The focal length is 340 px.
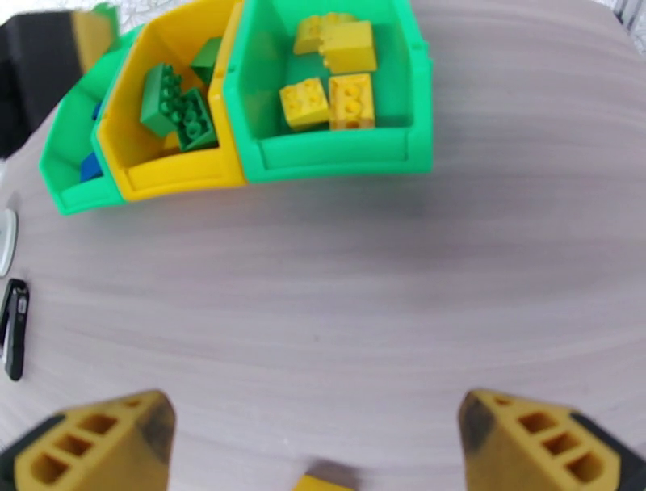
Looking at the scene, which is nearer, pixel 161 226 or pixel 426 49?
pixel 426 49

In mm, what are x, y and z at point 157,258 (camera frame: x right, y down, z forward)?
(-139, 10, 266)

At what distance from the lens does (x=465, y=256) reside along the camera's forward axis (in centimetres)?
20.4

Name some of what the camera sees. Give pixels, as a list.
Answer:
- yellow brick (323, 485)

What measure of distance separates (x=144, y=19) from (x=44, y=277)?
38.7 centimetres

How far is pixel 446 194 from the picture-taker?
0.706ft

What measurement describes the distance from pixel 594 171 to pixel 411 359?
0.203 metres

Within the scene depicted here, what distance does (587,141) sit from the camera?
19.2 centimetres

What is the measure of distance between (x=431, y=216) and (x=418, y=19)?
19.9 cm

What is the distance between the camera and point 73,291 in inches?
11.52

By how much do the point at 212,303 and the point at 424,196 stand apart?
0.559 ft

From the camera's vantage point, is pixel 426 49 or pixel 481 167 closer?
pixel 426 49

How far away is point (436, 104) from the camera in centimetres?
23.0

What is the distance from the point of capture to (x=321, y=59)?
0.261 meters

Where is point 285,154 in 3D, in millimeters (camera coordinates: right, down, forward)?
(-22, -57, 203)

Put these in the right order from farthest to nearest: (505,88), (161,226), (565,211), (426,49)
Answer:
(161,226) → (505,88) → (565,211) → (426,49)

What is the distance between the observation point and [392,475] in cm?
18.4

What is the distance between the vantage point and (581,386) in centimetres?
16.1
